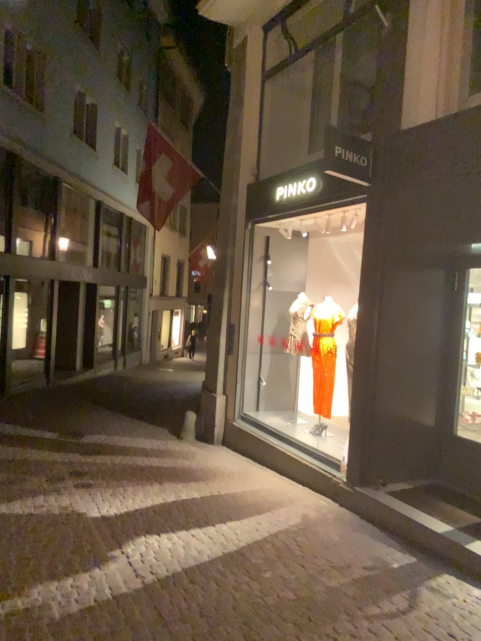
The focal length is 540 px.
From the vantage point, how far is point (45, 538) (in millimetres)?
4230

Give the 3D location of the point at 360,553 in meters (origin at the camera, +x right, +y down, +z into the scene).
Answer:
(0.93, 1.84, 4.09)

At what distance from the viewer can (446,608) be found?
10.8 feet

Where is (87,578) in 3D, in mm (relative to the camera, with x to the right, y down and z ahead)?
(-1025, 1789, 3613)

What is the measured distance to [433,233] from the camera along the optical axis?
4.47 meters

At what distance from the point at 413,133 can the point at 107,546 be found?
4.25 metres

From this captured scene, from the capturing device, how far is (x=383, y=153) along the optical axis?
498 cm

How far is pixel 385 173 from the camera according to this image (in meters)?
4.94

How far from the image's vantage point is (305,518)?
188 inches

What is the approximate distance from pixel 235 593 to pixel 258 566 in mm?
433

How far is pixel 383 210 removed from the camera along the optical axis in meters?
4.96

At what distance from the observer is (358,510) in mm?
4941

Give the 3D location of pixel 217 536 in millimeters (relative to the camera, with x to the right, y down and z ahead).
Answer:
(-176, 1813, 4363)

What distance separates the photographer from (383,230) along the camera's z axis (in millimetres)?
4969
